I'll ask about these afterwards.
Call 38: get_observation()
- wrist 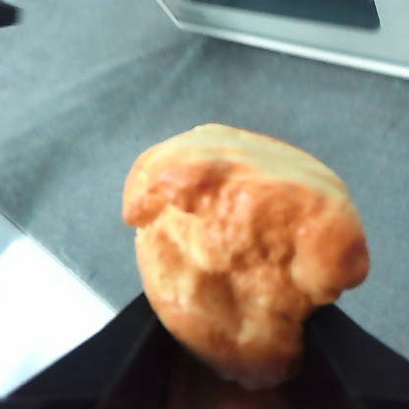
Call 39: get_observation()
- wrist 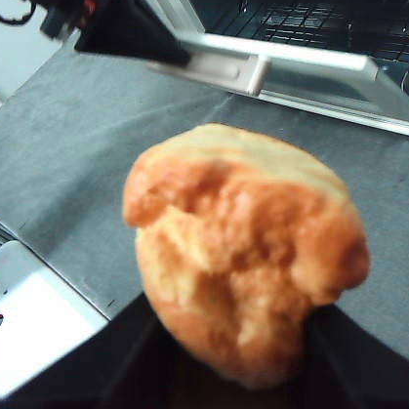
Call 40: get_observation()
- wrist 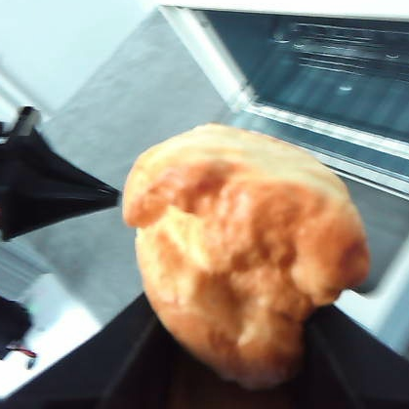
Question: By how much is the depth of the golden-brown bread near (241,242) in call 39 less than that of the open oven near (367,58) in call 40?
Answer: 400 millimeters

